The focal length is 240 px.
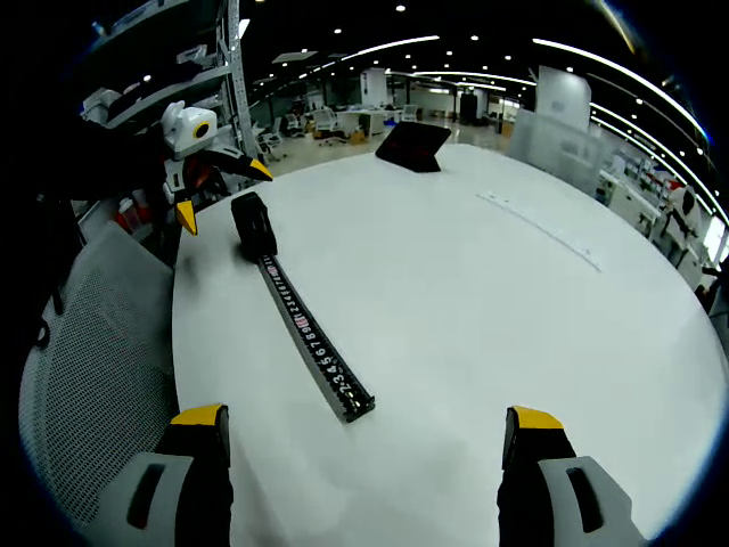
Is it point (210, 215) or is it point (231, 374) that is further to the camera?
point (210, 215)

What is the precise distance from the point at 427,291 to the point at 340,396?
5.70 inches

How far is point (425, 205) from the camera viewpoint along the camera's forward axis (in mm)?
400

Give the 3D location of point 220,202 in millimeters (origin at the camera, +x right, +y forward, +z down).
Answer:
(-375, 507, -224)

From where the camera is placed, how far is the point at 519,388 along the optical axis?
0.546 feet

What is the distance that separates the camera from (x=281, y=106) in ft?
13.30

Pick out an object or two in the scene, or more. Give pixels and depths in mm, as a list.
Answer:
- case (254,223): 282 mm

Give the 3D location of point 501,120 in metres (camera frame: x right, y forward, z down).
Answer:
(3.192, 3.993, -4.015)

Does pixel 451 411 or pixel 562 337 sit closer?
pixel 451 411

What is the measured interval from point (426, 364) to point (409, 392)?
0.03m

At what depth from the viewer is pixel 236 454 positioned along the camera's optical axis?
0.444 feet

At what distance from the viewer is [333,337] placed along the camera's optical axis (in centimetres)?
21.6

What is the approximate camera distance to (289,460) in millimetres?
137

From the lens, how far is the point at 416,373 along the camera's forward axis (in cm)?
18.7

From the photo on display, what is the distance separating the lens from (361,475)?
0.13m

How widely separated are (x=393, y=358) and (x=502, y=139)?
582.2 centimetres

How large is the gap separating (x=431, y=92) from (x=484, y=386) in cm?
640.8
